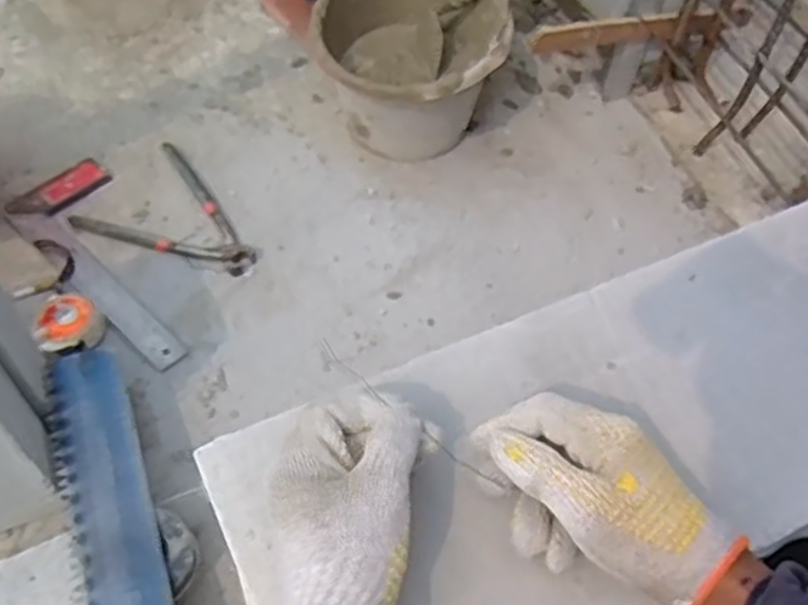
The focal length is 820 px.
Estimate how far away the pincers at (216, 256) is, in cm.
97.9
